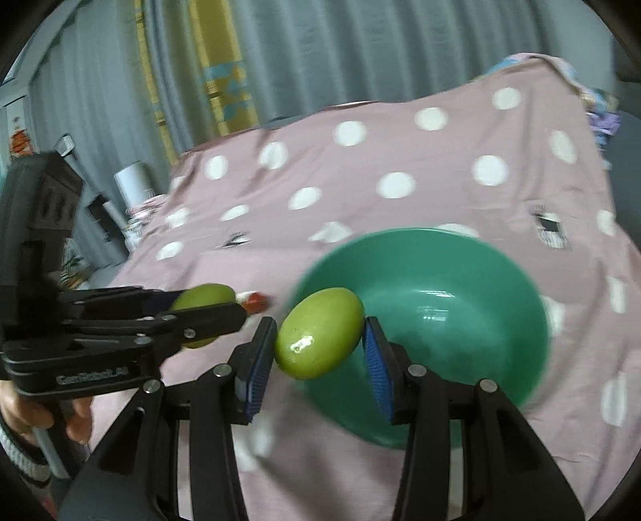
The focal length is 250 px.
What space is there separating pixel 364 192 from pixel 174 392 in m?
0.487

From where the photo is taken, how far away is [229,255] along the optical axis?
38.6cm

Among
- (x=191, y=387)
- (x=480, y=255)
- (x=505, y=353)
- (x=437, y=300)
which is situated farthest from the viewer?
(x=437, y=300)

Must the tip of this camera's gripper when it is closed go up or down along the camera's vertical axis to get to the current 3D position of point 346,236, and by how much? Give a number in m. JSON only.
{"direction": "up", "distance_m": 0.076}

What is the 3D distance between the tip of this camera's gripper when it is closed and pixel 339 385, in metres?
0.074

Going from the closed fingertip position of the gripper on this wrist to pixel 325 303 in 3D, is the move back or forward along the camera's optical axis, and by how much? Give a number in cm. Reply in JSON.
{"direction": "back", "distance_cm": 2.3}

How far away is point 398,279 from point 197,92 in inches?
46.89

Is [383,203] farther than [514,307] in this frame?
Yes

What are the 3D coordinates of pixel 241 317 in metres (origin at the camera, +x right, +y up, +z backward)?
(-0.046, -0.031, -0.133)

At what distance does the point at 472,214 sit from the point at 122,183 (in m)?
1.441

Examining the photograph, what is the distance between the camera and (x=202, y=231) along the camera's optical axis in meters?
0.559

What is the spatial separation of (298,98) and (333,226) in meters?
0.761

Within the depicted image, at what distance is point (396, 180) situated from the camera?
0.473m

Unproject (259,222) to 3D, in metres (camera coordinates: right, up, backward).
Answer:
(-0.138, 0.086, -0.519)

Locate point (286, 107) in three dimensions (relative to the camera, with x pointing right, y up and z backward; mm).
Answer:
(-150, 639, -862)

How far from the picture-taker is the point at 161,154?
103.7cm

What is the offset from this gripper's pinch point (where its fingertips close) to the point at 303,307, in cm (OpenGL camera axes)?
(-1.0, 1.6, 1.9)

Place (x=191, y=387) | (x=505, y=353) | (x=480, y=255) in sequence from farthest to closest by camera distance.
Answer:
1. (x=480, y=255)
2. (x=505, y=353)
3. (x=191, y=387)

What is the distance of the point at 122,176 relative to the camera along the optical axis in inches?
34.94

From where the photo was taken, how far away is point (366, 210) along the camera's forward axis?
0.449m

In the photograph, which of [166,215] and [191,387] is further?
[166,215]

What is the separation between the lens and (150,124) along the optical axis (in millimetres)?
921

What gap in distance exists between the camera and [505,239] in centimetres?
30.6

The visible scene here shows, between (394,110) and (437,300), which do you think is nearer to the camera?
(437,300)

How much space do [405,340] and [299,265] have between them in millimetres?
171

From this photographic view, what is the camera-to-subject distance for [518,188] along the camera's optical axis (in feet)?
1.084

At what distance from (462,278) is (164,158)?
1436 millimetres
